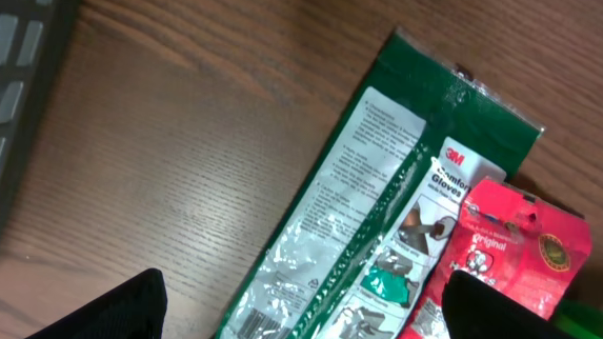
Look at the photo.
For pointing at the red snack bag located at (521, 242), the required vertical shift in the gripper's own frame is down.
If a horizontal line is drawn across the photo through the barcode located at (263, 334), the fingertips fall above it.
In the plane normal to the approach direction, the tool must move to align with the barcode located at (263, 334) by 0.031 meters left and 0.173 meters down.
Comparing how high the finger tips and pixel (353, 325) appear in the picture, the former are higher.
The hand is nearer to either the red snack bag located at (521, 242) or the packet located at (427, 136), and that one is the packet.
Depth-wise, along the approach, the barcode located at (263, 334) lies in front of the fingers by 0.120 meters.
